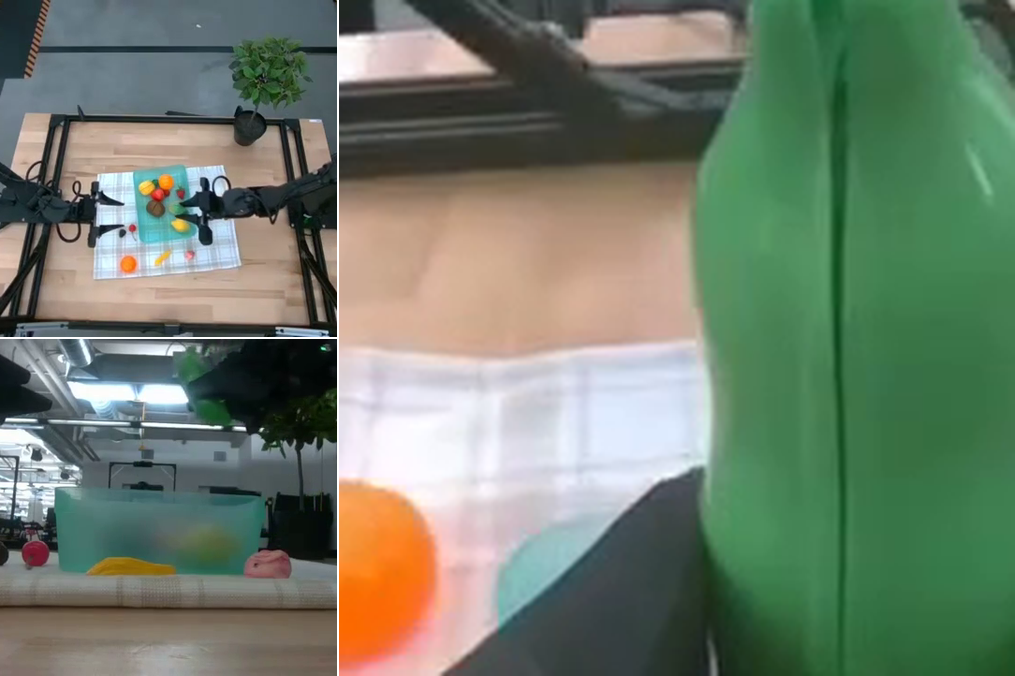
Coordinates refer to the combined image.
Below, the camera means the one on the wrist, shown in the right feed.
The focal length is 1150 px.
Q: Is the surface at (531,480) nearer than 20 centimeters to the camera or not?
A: no
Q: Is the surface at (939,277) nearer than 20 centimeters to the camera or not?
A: yes
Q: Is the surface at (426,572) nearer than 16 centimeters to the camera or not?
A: no
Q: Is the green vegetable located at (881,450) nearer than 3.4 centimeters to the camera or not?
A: no
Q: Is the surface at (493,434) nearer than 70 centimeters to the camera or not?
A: yes
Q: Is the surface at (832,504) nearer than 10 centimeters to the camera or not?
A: yes
